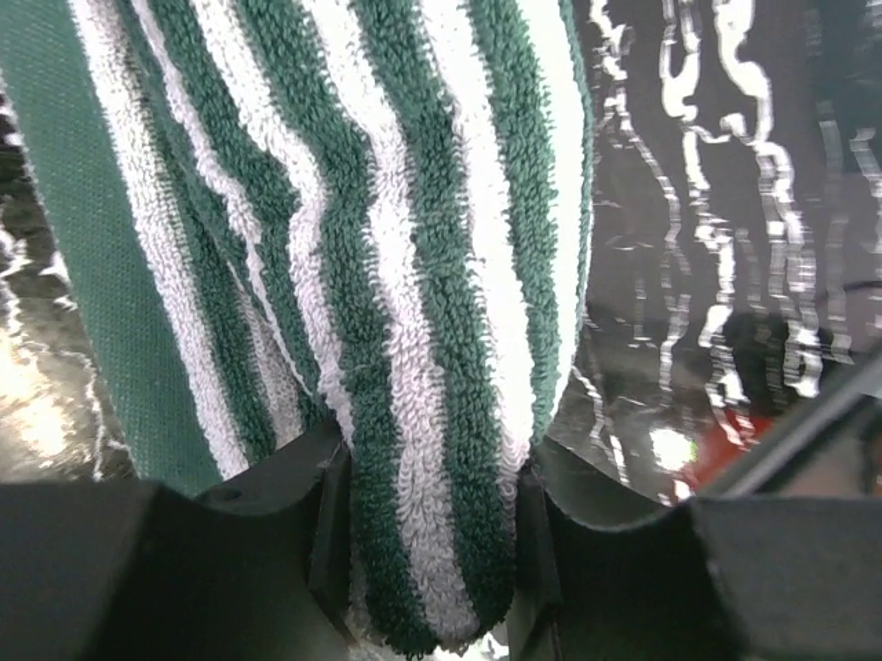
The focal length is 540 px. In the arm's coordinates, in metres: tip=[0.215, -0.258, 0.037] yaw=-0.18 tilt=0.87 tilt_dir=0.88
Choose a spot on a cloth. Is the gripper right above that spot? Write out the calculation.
Cloth: at (414, 344)
Going straight down, the gripper lands at: (393, 384)
Error right in the picture ≈ -0.032 m (measured parallel to the ground, though from here the point appears right of the landing spot)
Error up in the picture ≈ 0.027 m
Picture right, in the arm's axes = (cos(yaw), sin(yaw)) = (cos(-0.18), sin(-0.18)) = (0.984, -0.179)
Picture up, in the arm's axes = (-sin(yaw), cos(yaw)) = (0.179, 0.984)
Move = error right × picture right + error up × picture up = -0.032 × (0.984, -0.179) + 0.027 × (0.179, 0.984) = (-0.027, 0.032) m
Target = tip + move = (0.215, -0.258) + (-0.027, 0.032) = (0.188, -0.226) m
Distance to move = √((-0.027)² + 0.032²) = 0.042 m
Lined up (within 0.02 m)? 0.042 ≥ 0.02, so no
